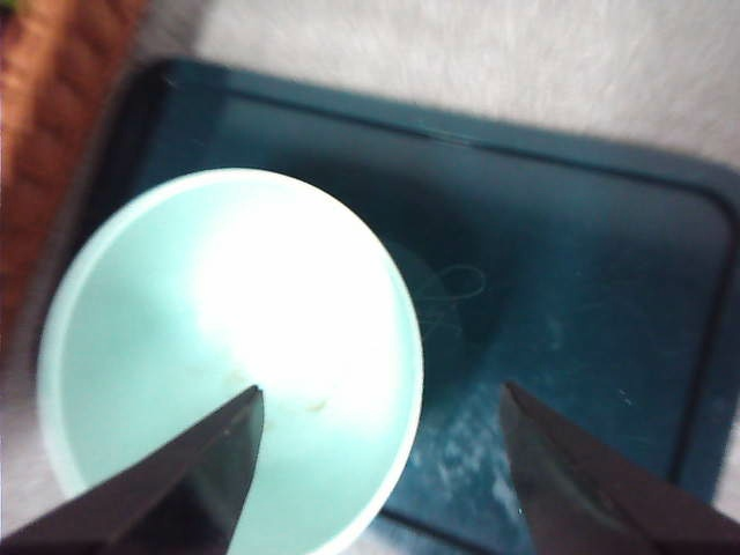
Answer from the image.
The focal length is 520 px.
**depth from camera for the teal bowl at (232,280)
Measure in centimetres.**
About 21.0 cm.

**can u tell if the teal bowl is left or right of gripper**
Left, as far as I can tell.

